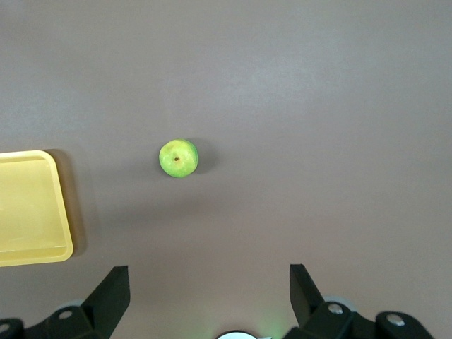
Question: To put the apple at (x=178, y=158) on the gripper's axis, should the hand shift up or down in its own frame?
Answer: up

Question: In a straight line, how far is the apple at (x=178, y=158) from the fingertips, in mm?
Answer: 405 millimeters

